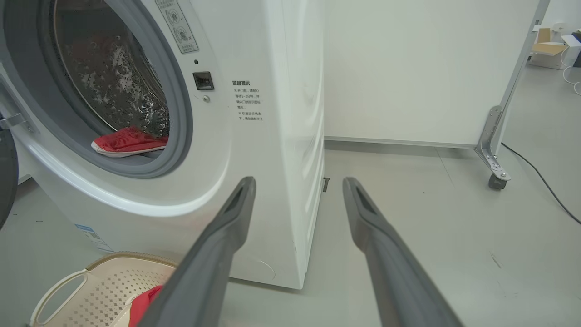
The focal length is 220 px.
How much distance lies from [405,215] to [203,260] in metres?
0.704

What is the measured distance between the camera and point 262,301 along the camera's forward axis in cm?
47.7

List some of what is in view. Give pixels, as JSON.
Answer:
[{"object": "black cable", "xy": [550, 189]}]

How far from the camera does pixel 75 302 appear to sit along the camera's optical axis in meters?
0.391

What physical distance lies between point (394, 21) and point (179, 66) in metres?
0.640

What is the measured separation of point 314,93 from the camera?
0.452 metres

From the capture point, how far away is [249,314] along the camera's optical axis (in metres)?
0.456

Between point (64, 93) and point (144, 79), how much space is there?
19.4 cm

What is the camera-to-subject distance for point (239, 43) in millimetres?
210

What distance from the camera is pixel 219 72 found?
0.231 metres

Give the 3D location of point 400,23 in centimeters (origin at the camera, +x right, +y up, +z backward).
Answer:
(32.1, 39.6, -63.0)

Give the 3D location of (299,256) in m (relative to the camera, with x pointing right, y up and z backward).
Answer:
(0.020, -0.176, -0.412)

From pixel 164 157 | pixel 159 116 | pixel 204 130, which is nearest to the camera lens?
pixel 204 130

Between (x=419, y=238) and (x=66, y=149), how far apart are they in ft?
2.638

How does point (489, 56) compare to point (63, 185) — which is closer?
point (63, 185)

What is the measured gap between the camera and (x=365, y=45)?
0.684 m

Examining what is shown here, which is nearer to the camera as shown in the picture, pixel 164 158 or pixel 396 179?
pixel 164 158

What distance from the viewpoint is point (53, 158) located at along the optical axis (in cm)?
40.9
